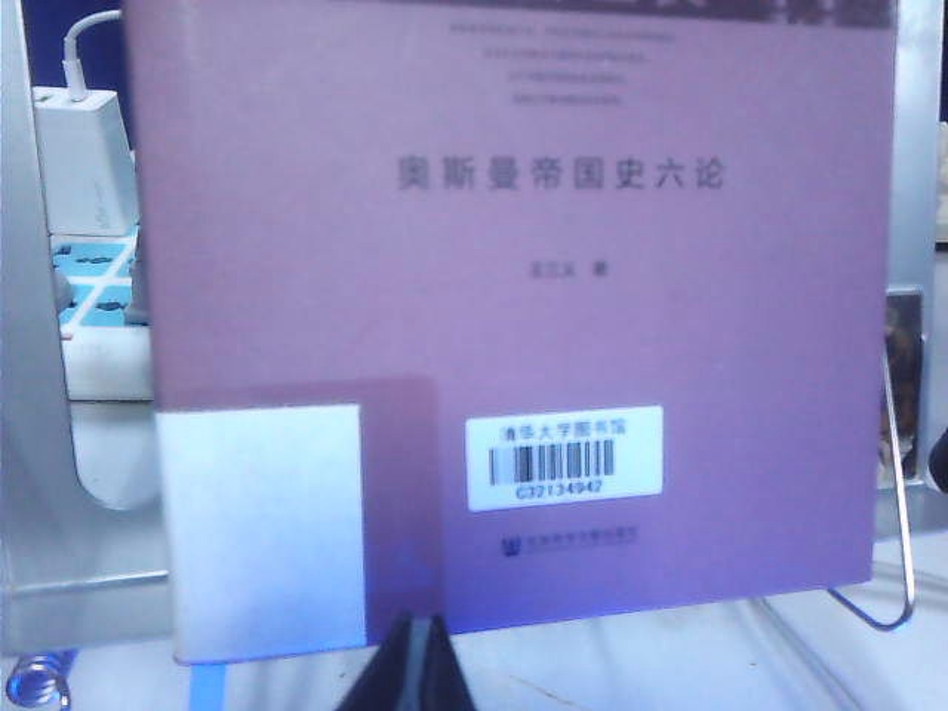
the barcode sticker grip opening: 0.019 meters
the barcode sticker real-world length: 0.041 meters
